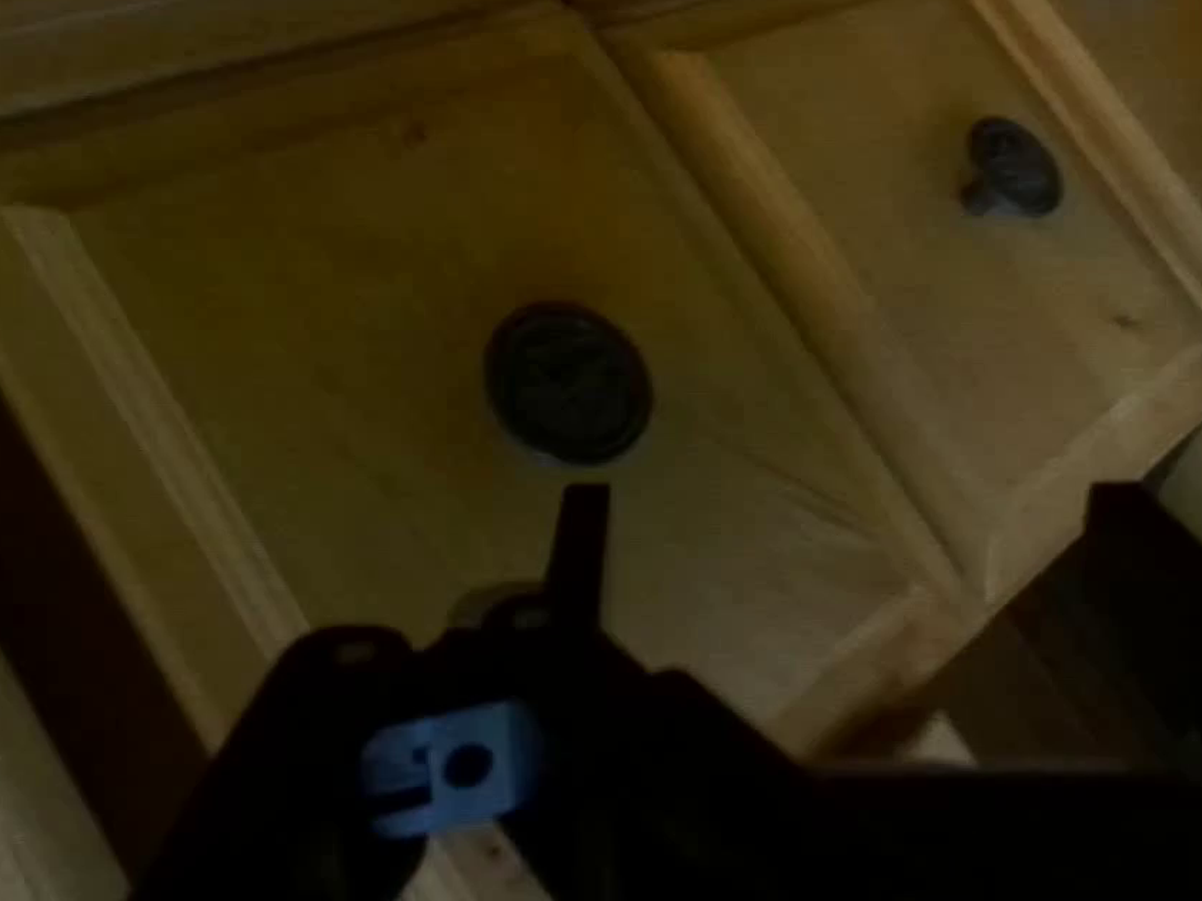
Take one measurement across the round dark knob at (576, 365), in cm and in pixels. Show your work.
True span ≈ 2.8 cm
Edges: (535, 449), (602, 315)
Apparent span = √((602 - 535)² + (449 - 315)²) = 150 px
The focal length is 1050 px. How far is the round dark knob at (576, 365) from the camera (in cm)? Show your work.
Depth = focal length × true span / apparent span = 1050 × 2.8 / 150 = 19.6 cm
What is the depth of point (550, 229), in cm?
22.5
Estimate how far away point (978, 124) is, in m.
0.278
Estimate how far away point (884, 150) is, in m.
0.282
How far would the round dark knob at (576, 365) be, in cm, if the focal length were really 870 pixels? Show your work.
Depth = focal length × true span / apparent span = 870 × 2.8 / 150 = 16.2 cm
